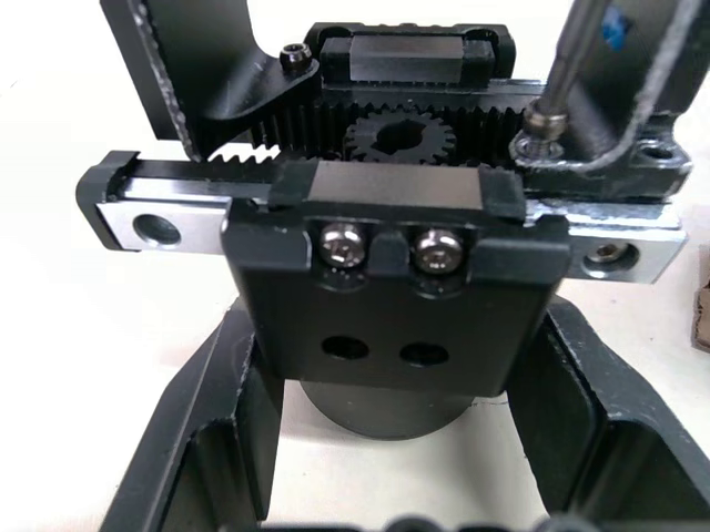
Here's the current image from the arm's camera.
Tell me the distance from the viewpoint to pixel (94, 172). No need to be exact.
About 6 centimeters.
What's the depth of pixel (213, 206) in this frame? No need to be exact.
About 6 centimeters.
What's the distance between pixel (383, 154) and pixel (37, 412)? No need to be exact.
About 10 centimeters.
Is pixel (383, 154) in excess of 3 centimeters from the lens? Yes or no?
Yes.
